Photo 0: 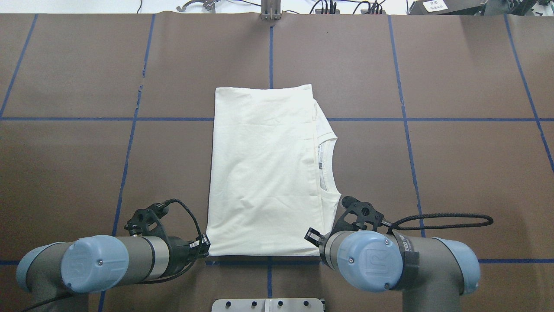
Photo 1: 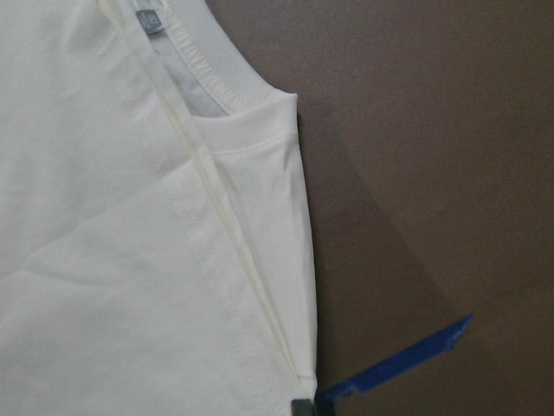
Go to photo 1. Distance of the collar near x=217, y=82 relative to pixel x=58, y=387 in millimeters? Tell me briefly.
Straight line: 190 millimetres.
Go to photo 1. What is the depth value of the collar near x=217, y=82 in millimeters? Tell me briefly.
I'd say 223 millimetres.
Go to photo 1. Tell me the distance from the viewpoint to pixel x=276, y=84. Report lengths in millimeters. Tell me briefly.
It's about 221 millimetres away.
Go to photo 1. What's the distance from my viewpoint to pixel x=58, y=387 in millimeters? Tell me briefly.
Looks like 219 millimetres.
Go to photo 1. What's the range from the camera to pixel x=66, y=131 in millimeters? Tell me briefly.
Maybe 230 millimetres.
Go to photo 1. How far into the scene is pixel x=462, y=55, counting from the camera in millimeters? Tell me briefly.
Roughly 211 millimetres from the viewpoint.
